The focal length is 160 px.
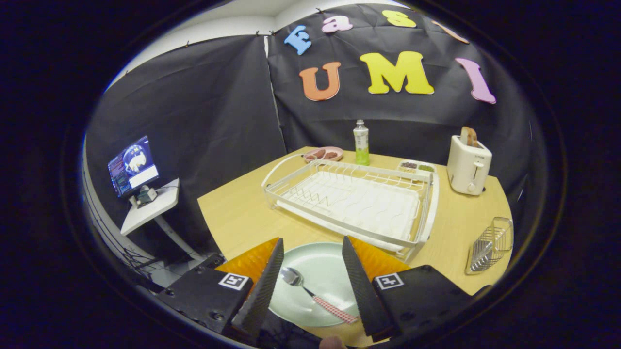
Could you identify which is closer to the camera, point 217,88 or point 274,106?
point 217,88

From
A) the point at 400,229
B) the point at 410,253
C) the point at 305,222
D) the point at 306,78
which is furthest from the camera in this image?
the point at 306,78

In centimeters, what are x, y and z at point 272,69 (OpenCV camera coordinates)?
(-34.2, -102.5, 91.6)

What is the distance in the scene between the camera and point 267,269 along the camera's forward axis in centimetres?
8.3

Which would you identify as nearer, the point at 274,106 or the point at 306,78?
the point at 306,78

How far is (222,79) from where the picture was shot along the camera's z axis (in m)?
0.651

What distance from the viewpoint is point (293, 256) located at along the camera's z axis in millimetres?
245

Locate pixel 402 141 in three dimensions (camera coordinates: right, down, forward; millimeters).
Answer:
(457, -226, 699)

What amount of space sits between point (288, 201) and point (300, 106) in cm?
88.4

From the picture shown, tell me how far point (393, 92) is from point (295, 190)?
2.381ft

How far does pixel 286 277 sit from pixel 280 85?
4.188 ft

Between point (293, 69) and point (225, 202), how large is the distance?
1.070 meters

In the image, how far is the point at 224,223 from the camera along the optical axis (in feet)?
1.220

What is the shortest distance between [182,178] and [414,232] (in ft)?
3.522

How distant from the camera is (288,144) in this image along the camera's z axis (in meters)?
1.205

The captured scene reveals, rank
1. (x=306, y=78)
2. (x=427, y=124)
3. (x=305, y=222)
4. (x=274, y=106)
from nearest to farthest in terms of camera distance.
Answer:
(x=305, y=222) < (x=427, y=124) < (x=306, y=78) < (x=274, y=106)

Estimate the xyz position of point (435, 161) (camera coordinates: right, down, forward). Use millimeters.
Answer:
(618, -105, 619)

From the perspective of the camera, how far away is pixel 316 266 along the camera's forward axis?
0.230m

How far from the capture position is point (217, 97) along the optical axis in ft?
2.247

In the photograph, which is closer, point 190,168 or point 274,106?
point 190,168

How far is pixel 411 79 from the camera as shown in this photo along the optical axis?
49.8 centimetres

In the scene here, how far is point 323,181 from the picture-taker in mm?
545

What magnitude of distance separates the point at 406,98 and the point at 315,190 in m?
0.688
